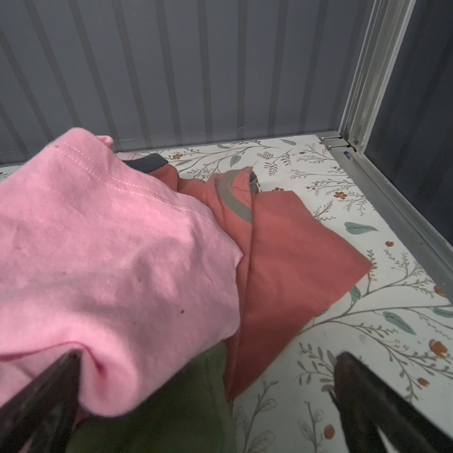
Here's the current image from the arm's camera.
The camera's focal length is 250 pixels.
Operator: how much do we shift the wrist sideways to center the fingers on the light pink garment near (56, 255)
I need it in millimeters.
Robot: That's 74 millimeters left.
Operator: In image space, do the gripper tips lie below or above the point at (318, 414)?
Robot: The gripper tips appear above the point at (318, 414) in the image.
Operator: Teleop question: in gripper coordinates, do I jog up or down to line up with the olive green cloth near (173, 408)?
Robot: Move the gripper down.
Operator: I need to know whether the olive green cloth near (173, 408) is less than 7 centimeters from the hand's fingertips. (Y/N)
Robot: Y
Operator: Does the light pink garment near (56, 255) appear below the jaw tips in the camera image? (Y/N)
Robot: N.
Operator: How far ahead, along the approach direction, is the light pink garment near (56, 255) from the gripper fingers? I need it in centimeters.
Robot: The light pink garment near (56, 255): 4.5 centimeters.
